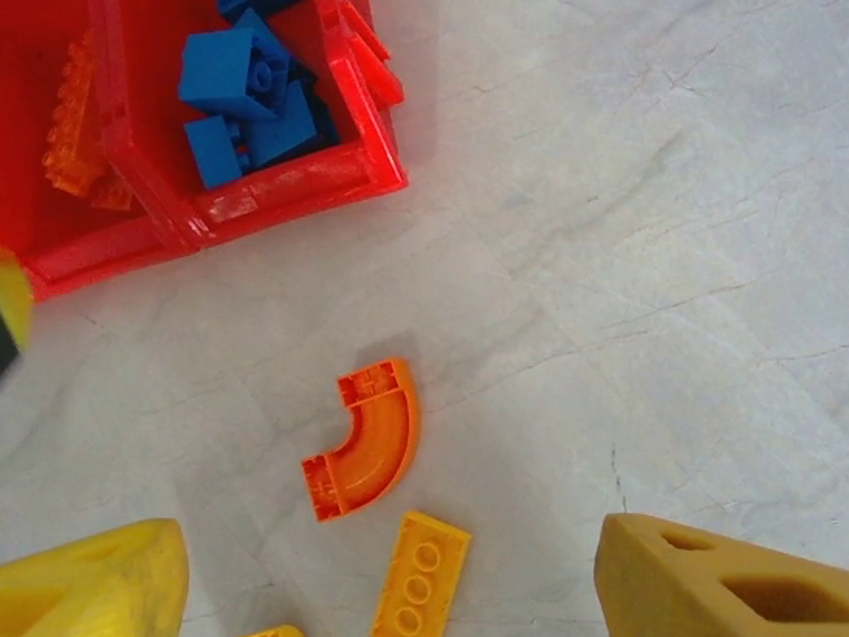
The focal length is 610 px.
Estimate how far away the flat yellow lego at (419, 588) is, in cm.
28.7
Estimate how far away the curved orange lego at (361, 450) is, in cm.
29.8
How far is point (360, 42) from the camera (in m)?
0.25
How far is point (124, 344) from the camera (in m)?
0.38
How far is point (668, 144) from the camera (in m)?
0.26
